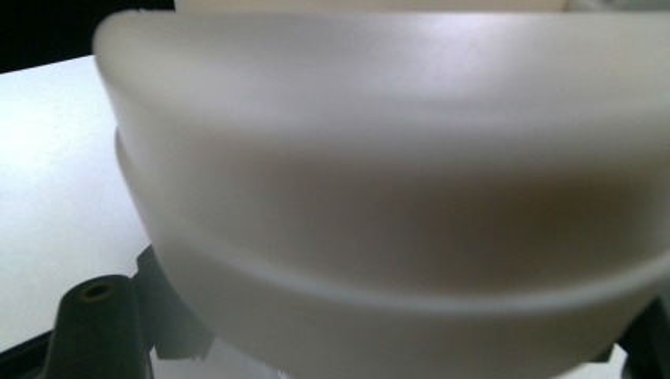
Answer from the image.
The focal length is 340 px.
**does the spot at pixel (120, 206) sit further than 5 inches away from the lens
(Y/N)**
Y

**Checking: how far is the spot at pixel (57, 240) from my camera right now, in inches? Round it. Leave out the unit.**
6

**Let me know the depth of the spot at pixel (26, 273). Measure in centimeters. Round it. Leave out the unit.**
14

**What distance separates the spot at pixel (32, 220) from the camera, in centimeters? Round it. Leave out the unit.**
17

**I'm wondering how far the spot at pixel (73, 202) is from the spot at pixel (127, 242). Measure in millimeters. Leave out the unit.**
49

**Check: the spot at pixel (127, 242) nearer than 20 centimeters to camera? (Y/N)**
Y

